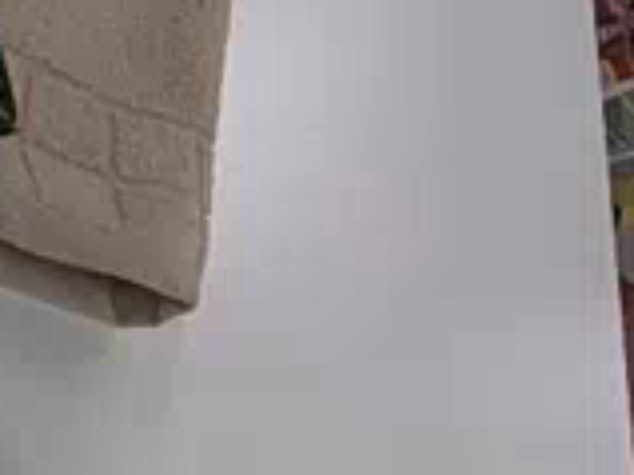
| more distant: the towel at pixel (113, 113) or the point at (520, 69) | point at (520, 69) |
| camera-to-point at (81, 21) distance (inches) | 11 |
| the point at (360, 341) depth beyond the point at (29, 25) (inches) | 4 |
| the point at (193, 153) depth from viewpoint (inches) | 12 |
